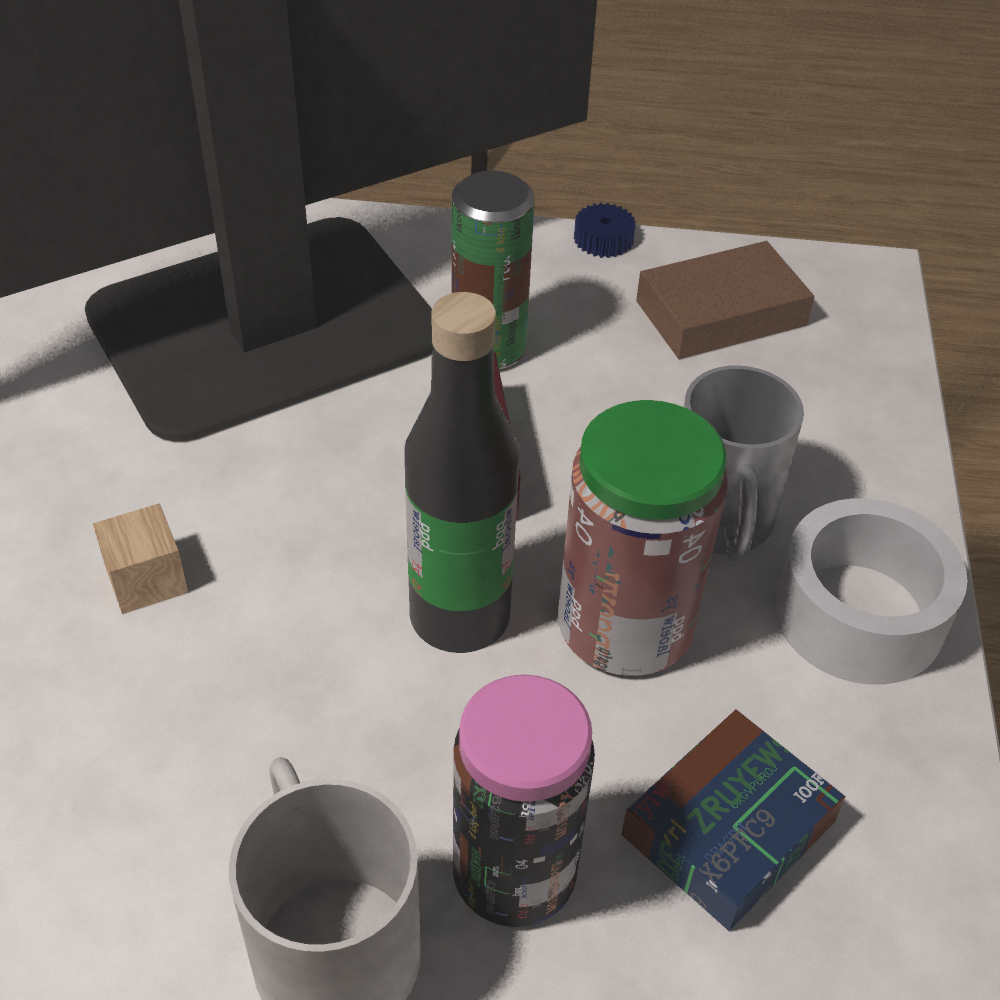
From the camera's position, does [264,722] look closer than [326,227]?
Yes

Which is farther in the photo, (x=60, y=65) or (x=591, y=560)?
(x=60, y=65)

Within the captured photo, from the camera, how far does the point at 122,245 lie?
0.865m

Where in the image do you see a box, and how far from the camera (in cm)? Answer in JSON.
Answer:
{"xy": [732, 818], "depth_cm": 69.1}

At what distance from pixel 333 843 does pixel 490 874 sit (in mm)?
80

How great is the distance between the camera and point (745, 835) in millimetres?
685

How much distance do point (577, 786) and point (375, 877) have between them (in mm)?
140

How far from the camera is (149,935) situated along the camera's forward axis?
0.671m

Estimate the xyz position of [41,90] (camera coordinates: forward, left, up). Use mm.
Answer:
(769, 259, 231)

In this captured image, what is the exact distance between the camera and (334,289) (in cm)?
99.0

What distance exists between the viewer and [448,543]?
71.8cm

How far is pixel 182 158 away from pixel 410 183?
1.581 metres

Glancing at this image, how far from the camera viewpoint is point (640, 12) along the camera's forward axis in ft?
9.223

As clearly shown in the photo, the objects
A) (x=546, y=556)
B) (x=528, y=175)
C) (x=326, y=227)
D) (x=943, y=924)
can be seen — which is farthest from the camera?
(x=528, y=175)

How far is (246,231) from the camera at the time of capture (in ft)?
2.867

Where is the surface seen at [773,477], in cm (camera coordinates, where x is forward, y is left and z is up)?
(80.2, -16.1, 1.3)

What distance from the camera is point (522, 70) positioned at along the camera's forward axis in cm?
93.5

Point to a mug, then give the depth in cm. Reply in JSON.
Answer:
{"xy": [749, 467], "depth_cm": 78.2}

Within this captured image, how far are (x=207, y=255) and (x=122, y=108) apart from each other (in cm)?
21.7
